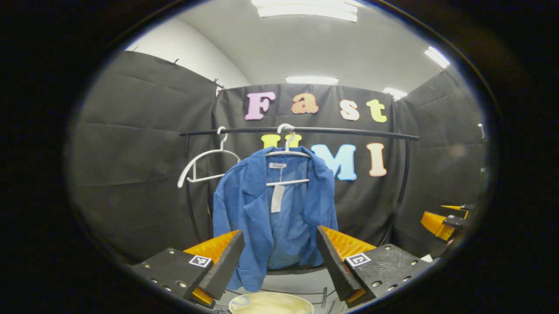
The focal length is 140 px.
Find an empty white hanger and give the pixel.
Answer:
(205, 163)

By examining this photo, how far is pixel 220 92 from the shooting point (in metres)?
1.297

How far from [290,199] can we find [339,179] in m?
0.708

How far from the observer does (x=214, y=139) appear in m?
1.195

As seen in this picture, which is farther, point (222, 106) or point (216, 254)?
point (222, 106)

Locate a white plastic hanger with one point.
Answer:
(286, 152)

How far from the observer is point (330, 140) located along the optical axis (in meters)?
1.094

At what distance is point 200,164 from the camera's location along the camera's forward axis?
3.517 ft

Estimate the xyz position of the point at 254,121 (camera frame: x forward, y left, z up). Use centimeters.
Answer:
(124.3, 22.6, 38.7)

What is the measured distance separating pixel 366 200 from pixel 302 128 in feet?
3.125

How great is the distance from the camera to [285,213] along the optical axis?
0.436 m

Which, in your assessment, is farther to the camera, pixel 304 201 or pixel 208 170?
pixel 208 170

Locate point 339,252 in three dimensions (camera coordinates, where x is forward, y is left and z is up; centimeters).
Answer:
(8.5, -5.3, -9.3)

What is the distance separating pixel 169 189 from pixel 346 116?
1.623 metres

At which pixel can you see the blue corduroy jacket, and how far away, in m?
[273,213], 0.415 m

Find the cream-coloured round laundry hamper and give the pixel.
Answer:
[270,303]

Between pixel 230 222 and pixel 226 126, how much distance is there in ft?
3.691

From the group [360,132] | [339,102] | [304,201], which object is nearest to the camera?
[360,132]

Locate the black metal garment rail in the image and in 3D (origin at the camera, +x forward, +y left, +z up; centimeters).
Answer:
(301, 131), at (42.4, -7.1, 9.6)

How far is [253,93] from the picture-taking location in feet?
4.142

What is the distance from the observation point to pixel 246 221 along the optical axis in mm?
346

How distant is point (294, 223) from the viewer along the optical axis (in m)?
0.470
